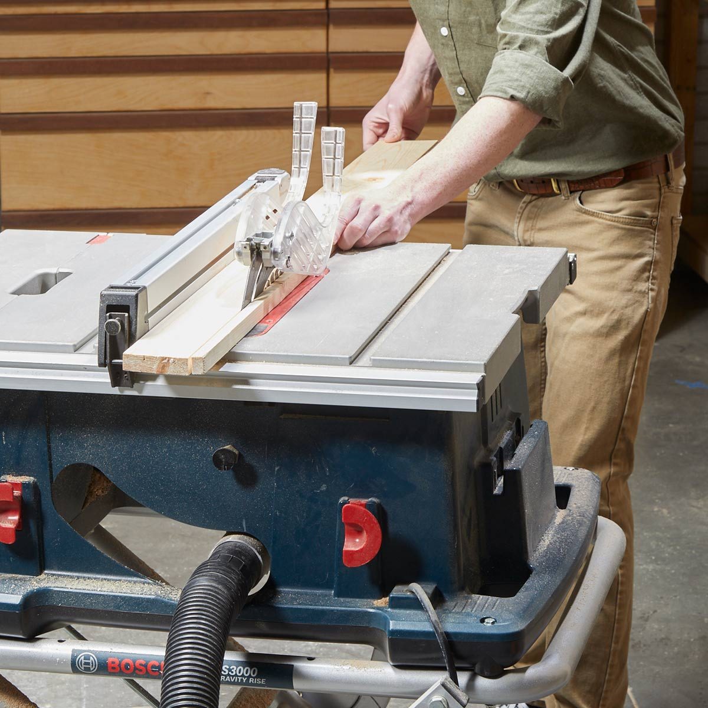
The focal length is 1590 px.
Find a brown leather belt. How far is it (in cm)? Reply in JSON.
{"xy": [602, 179], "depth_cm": 360.3}
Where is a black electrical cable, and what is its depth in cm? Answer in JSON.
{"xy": [436, 630], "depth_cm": 240.4}
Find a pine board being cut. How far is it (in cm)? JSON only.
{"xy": [225, 291], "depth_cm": 272.0}
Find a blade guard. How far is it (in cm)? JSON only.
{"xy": [304, 223], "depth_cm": 271.9}
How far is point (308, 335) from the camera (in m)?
2.531
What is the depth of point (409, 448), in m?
2.441
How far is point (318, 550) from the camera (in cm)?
251.2
